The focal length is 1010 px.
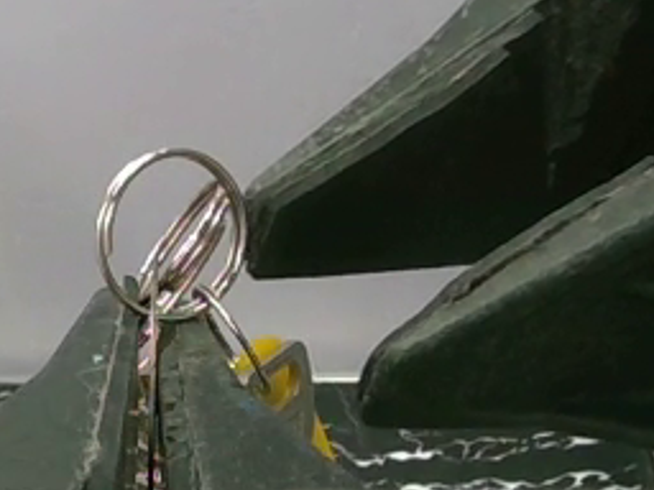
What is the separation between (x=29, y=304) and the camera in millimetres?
851

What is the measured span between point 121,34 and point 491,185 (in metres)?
0.58

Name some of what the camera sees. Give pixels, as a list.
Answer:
- wire ring [172,230]

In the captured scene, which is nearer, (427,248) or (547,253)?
(547,253)

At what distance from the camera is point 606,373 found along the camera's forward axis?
13.9 centimetres

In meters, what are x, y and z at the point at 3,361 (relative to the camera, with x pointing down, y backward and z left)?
(0.107, -0.889, 0.295)

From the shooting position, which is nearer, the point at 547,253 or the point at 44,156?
the point at 547,253

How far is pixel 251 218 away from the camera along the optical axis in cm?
14.7

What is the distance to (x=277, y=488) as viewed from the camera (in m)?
0.08

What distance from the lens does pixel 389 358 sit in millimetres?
126

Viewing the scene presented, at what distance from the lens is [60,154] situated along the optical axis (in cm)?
76.2

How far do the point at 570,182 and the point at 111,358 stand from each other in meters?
0.10

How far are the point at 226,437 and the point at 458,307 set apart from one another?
4.5 cm

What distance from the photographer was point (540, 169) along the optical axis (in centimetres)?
17.2

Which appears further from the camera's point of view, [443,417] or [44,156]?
[44,156]

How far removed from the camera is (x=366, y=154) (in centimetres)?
14.7

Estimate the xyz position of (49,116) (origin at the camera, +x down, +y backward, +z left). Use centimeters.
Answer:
(-9.9, -74.4, 21.2)

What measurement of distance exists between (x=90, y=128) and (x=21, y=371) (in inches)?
9.97
